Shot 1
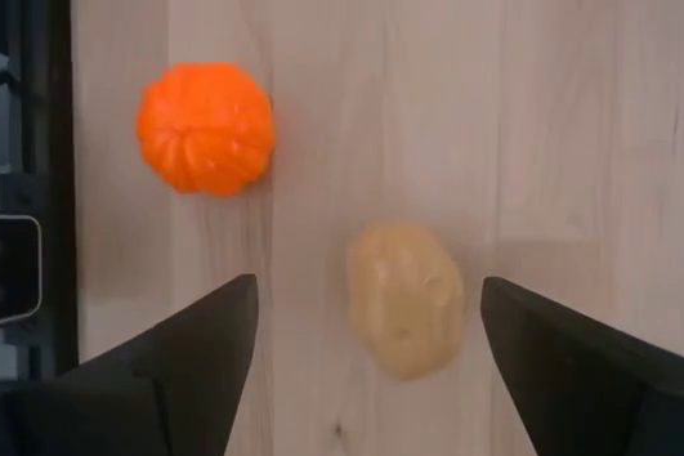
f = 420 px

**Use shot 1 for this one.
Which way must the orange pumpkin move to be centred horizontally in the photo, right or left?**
right

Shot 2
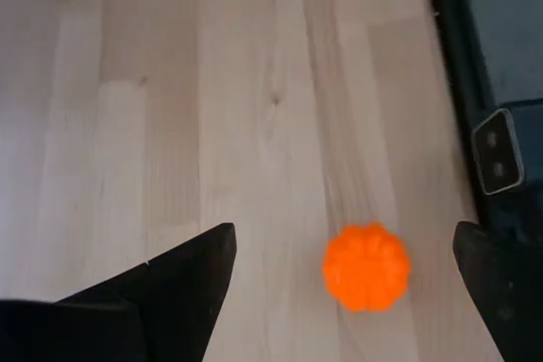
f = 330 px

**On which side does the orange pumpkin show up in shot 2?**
right

